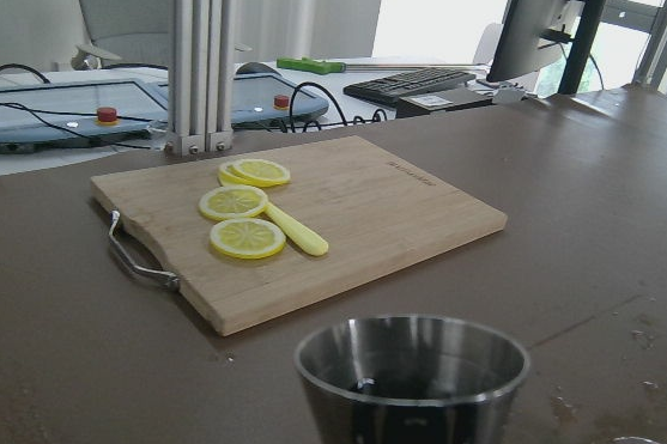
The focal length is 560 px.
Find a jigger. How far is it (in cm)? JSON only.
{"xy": [422, 418], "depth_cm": 14.6}
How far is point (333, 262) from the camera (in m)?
0.44
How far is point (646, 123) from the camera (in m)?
1.07
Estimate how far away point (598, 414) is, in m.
0.36
